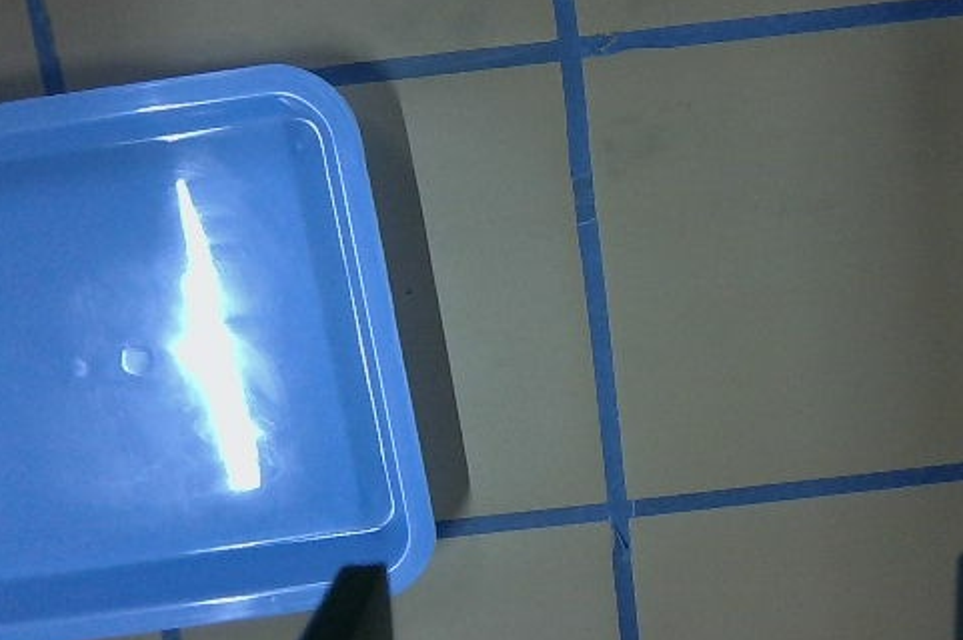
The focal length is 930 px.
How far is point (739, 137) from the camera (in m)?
0.453
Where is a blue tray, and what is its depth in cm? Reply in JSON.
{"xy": [187, 433], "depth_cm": 47.5}
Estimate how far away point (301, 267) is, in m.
0.459
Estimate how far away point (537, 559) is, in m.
0.495
